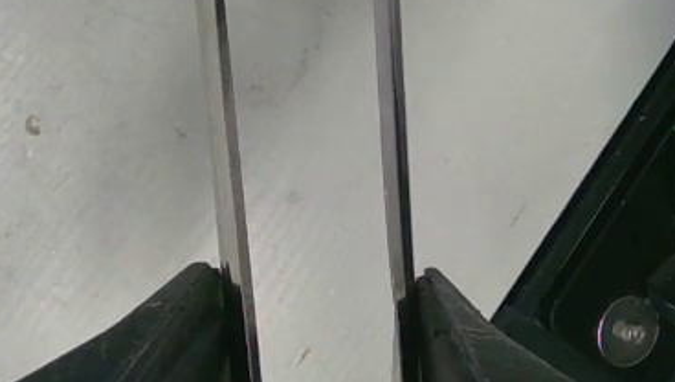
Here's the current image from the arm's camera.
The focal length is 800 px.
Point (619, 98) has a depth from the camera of 317 mm.
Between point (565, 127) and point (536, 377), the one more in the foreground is point (536, 377).
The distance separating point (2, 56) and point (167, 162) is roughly 60 mm.
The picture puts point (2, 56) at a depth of 243 mm.
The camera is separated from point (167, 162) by 263 mm.
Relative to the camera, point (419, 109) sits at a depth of 290 mm.
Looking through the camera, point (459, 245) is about 302 mm away.
